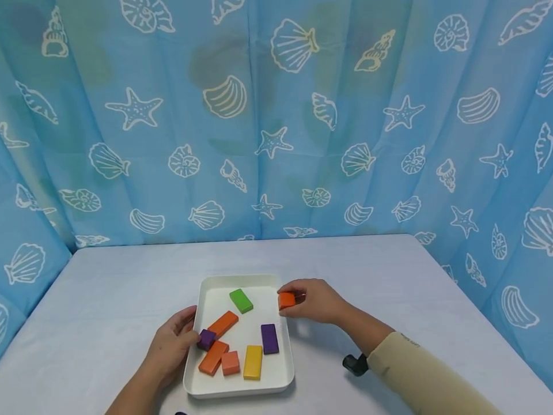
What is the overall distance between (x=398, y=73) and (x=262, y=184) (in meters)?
0.430

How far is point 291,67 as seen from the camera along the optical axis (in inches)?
23.34

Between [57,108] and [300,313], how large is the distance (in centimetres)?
66.4

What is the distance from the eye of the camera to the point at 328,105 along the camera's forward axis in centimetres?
63.8

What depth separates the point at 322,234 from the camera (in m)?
0.885

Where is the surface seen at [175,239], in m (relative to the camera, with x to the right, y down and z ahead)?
(-0.287, 0.102, 0.823)

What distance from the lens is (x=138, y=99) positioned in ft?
1.906

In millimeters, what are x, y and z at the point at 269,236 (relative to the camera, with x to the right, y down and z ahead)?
(-22, 96, 858)

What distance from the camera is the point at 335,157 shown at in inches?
28.51

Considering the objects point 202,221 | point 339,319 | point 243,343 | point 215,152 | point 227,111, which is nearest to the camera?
point 339,319

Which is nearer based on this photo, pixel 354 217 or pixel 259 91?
pixel 259 91

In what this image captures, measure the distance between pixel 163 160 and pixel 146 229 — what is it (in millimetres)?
233

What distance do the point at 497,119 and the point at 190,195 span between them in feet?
2.546

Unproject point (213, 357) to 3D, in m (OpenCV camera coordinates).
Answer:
(-0.116, 0.308, 0.531)

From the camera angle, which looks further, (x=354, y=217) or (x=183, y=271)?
(x=354, y=217)

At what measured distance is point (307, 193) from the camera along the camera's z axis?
775mm

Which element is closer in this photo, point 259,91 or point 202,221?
point 259,91

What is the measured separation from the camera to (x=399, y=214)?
0.874 meters

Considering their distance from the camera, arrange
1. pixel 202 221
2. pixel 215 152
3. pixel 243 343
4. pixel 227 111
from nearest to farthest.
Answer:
pixel 243 343 → pixel 227 111 → pixel 215 152 → pixel 202 221

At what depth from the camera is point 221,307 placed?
2.078 ft

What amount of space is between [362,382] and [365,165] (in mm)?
539

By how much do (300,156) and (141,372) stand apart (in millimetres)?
574

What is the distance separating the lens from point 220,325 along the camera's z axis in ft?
1.942
